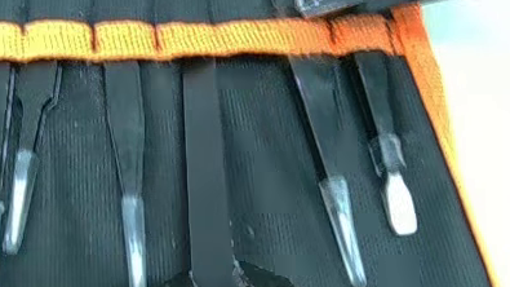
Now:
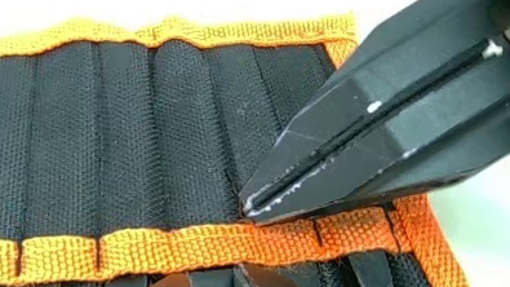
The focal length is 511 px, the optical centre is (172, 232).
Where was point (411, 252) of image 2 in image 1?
[403, 55]
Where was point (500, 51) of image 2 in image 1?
out of view
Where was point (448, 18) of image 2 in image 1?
out of view
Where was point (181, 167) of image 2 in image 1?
out of view
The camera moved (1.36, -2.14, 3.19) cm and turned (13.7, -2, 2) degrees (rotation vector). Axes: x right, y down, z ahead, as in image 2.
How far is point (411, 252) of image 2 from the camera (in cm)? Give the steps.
In image 1: (403, 55)
Lens distortion: small
Without the rotation = (403, 55) rotated by (-13.7, 2, -2) degrees = (408, 174)
Disparity in y = 174 - 252 = -78 px
Pixels from centre = 174 - 232 = -58 px
Depth = (focal length * move down - pixels from centre * move ahead) / disparity = (511 * (-2.14) - (-58) * 3.19) / (-78) = (-1093.54 - (-185.02)) / (-78) = -908.52 / (-78) = 11.6 cm
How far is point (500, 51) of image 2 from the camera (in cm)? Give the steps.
In image 1: out of view, so can't triangulate
Depth: about 8.9 cm
